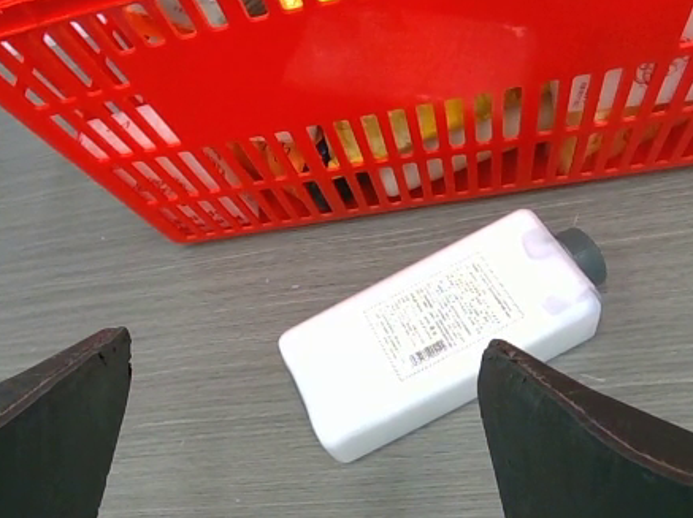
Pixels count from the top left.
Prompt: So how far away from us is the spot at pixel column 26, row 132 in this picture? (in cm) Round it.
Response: 57

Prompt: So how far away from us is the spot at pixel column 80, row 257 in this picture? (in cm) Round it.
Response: 47

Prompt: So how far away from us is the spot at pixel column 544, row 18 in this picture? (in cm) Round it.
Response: 28

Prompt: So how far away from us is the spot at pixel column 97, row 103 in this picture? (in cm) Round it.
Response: 31

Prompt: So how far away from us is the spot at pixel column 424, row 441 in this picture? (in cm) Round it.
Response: 34

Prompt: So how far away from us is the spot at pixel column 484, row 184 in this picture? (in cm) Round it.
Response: 40

